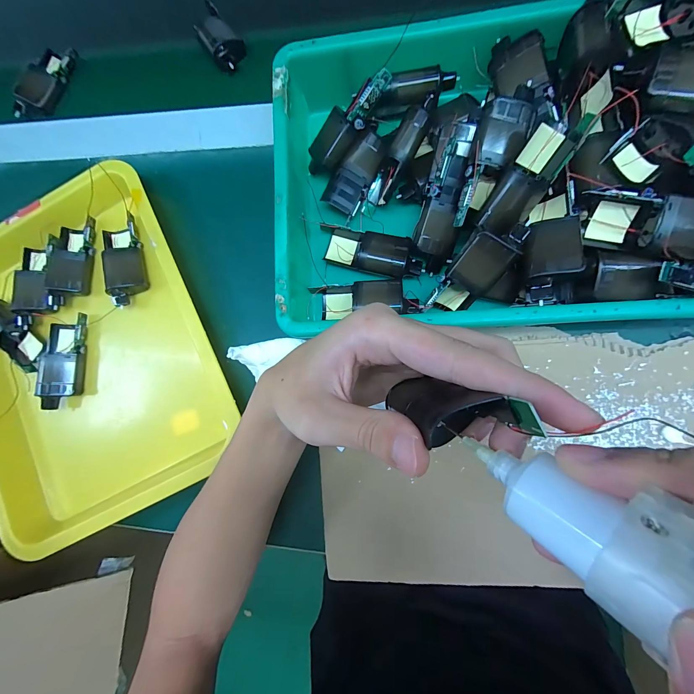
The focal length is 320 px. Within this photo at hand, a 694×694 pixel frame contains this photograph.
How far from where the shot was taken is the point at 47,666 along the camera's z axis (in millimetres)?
273

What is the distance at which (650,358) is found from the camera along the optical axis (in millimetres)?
259

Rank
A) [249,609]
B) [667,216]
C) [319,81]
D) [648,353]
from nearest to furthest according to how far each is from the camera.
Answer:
[667,216] → [648,353] → [319,81] → [249,609]

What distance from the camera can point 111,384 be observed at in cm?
33.7

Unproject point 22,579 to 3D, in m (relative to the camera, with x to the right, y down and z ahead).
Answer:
(-0.350, 0.251, 0.341)

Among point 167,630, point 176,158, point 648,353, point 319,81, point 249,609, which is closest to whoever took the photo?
point 167,630

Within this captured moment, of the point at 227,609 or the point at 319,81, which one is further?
the point at 319,81

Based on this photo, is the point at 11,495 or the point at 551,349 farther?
the point at 11,495

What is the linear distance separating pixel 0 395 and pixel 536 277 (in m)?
0.52

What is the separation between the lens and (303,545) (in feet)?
0.94

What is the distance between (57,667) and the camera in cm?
27.8

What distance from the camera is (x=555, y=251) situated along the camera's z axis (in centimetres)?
22.5

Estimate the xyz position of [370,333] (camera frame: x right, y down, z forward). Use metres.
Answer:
(0.010, -0.006, 0.136)

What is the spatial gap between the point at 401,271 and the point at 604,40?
20.1 centimetres

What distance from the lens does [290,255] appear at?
254mm

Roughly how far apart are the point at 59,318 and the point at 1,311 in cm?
6.0

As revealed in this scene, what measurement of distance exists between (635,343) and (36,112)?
2.257ft

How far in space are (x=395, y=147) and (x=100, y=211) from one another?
1.048ft

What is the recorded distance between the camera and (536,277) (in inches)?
8.96

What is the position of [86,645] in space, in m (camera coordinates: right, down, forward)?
(-0.245, 0.281, 0.296)

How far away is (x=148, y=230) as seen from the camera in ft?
1.00

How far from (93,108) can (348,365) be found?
551 millimetres
